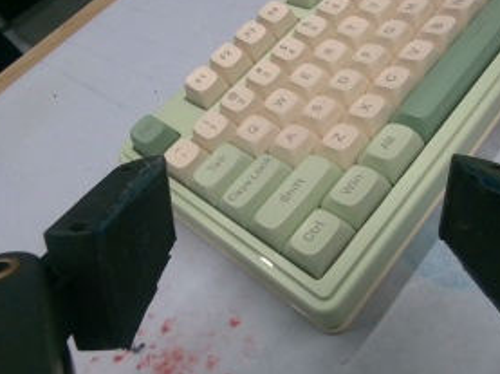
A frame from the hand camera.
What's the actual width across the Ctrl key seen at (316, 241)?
Roughly 2.0 centimetres.
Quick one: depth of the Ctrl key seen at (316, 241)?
Estimated at 13.8 centimetres.
